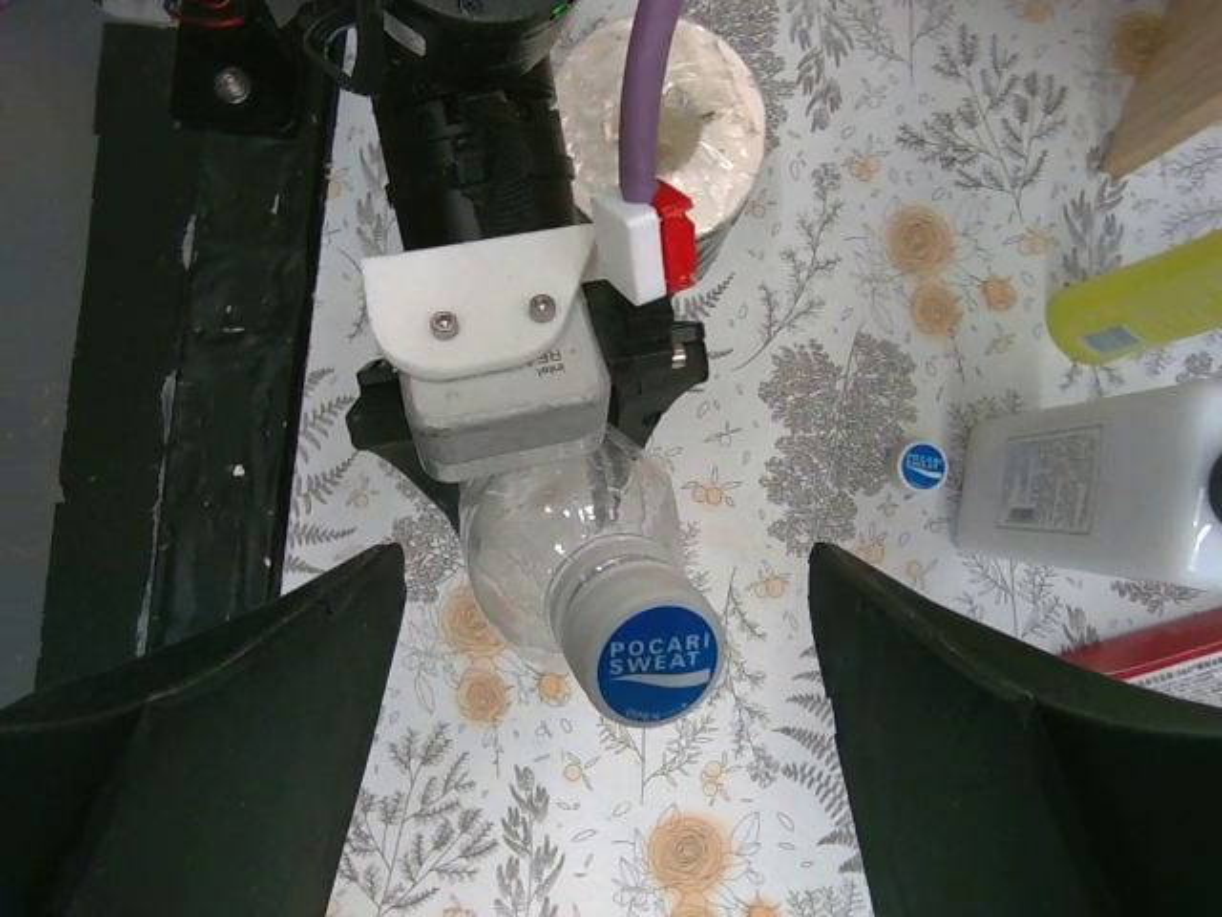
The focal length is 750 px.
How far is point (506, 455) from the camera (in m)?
0.161
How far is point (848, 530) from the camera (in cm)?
41.8
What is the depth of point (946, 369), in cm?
42.4
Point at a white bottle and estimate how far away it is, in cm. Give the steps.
Pixel: (1104, 486)
Edges: (1088, 404), (1088, 570)
Span in pixels = 570 - 404 = 166 px
Real span ≈ 7.1 cm
Distance from the camera = focal length · real span / span in pixels = 750 · 7.1 / 166 = 32.1 cm
